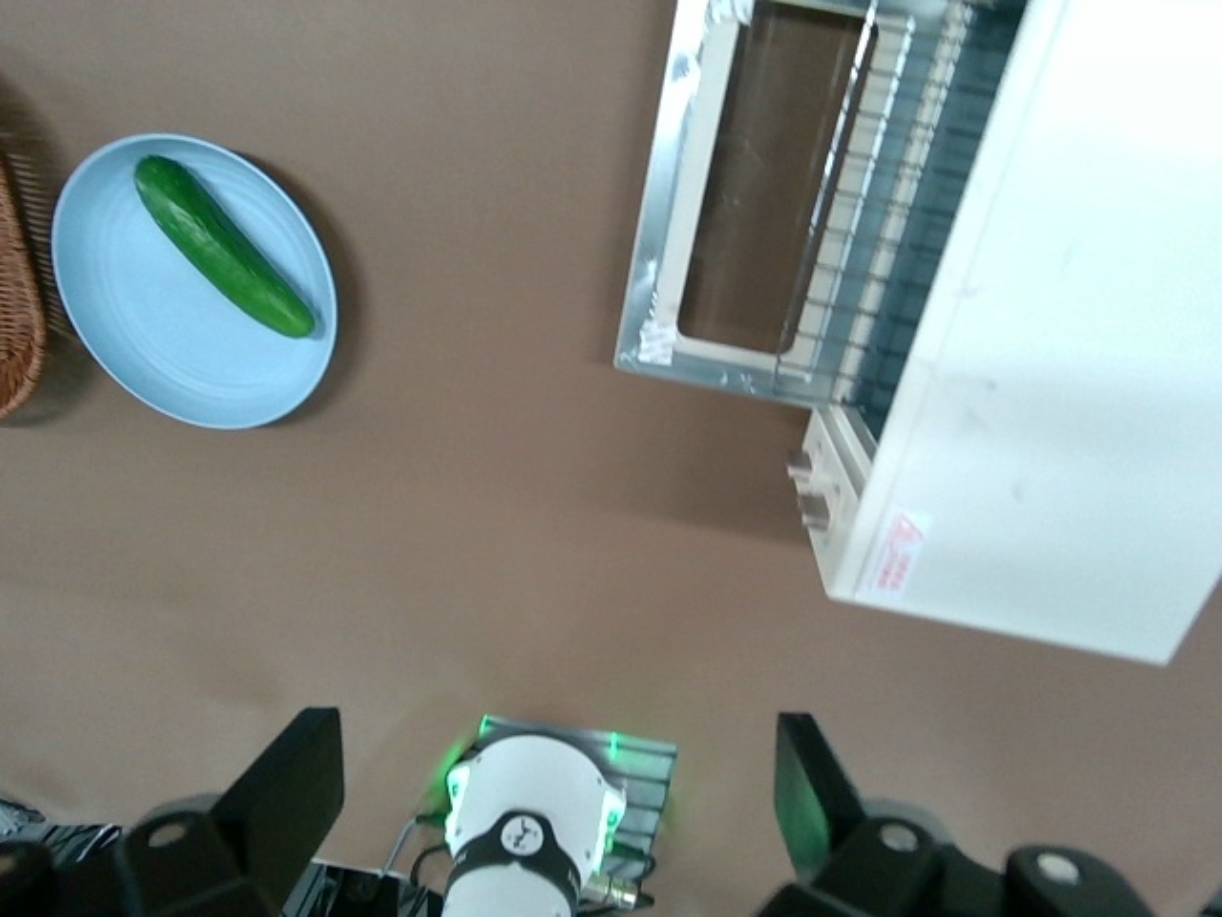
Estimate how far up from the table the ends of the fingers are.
about 17.7in
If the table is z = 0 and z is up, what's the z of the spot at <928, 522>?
about 8.1in
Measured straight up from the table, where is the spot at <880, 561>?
about 8.1in
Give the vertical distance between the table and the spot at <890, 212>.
about 1.6in
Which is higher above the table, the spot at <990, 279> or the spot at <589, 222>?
the spot at <990, 279>
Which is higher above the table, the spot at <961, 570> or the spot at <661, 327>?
the spot at <961, 570>
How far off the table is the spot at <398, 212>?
about 0.0in
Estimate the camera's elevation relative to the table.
about 22.4in
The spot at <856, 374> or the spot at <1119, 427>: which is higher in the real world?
the spot at <1119, 427>
